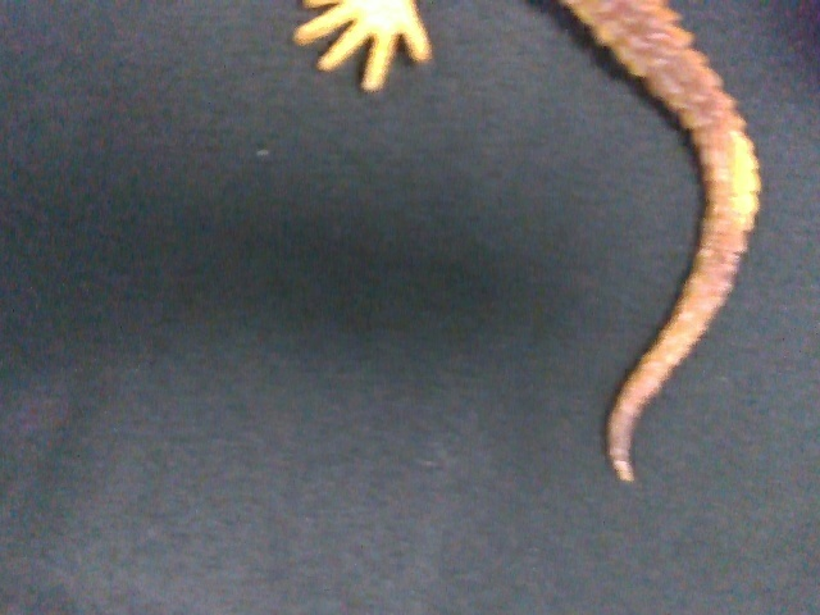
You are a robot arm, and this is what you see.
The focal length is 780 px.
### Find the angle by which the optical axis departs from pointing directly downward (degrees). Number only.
1

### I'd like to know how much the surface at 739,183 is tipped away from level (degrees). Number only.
5

